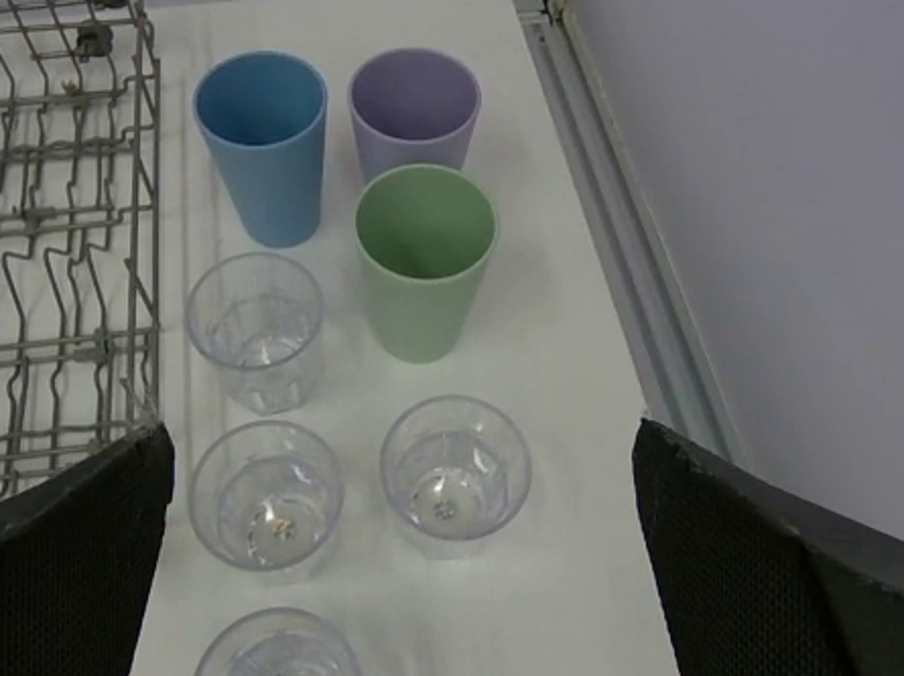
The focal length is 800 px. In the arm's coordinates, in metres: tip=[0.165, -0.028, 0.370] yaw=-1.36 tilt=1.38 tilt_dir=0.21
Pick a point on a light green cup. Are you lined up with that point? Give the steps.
Light green cup: at (425, 222)
Going straight down, the gripper lands at: (393, 667)
Error right in the picture ≈ 0.019 m
Error up in the picture ≈ 0.258 m
Picture right, in the arm's axes = (cos(yaw), sin(yaw)) = (cos(-1.36), sin(-1.36)) = (0.209, -0.978)
Picture up, in the arm's axes = (-sin(yaw), cos(yaw)) = (0.978, 0.209)
Move = error right × picture right + error up × picture up = 0.019 × (0.209, -0.978) + 0.258 × (0.978, 0.209) = (0.256, 0.035) m
Target = tip + move = (0.165, -0.028) + (0.256, 0.035) = (0.421, 0.007) m
Length of the move = √(0.256² + 0.035²) = 0.258 m
Lined up (within 0.02 m)? 0.258 ≥ 0.02, so no
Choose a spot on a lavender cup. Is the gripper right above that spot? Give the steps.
Lavender cup: at (417, 100)
Going straight down, the gripper lands at: (393, 667)
Error right in the picture ≈ 0.015 m
Error up in the picture ≈ 0.357 m
Picture right, in the arm's axes = (cos(yaw), sin(yaw)) = (cos(-1.36), sin(-1.36)) = (0.209, -0.978)
Picture up, in the arm's axes = (-sin(yaw), cos(yaw)) = (0.978, 0.209)
Move = error right × picture right + error up × picture up = 0.015 × (0.209, -0.978) + 0.357 × (0.978, 0.209) = (0.352, 0.060) m
Target = tip + move = (0.165, -0.028) + (0.352, 0.060) = (0.517, 0.032) m
Length of the move = √(0.352² + 0.060²) = 0.357 m
Lined up (within 0.02 m)? 0.357 ≥ 0.02, so no
